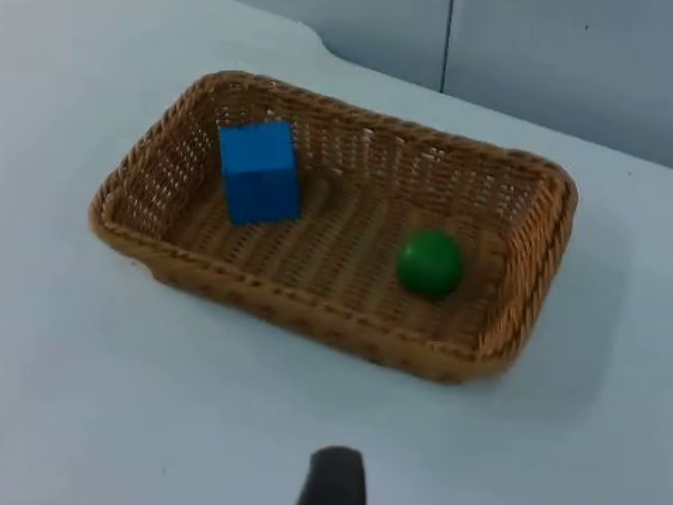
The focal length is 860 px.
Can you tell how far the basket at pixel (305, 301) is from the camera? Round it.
51 cm.

